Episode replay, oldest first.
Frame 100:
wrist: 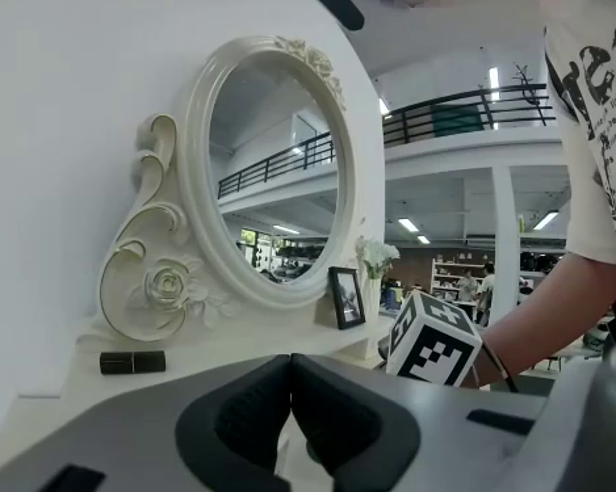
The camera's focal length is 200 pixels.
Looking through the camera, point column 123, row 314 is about 0.185 meters away.
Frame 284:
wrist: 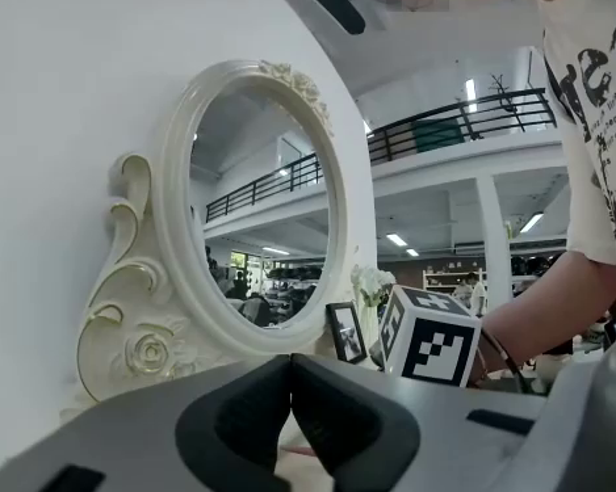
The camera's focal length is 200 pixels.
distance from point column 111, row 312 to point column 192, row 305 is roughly 0.100 meters
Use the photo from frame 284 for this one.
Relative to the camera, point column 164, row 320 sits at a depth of 0.206 meters.
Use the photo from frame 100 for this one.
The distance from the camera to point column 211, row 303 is 0.284 meters.
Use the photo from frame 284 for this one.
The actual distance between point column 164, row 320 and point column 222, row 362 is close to 0.114 meters.
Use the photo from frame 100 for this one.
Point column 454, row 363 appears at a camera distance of 0.130 meters.
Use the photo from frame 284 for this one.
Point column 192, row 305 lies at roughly 0.229 meters from the camera.
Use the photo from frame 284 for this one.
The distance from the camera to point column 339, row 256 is 0.631 meters.
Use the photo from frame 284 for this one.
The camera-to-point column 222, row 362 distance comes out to 0.259 meters.
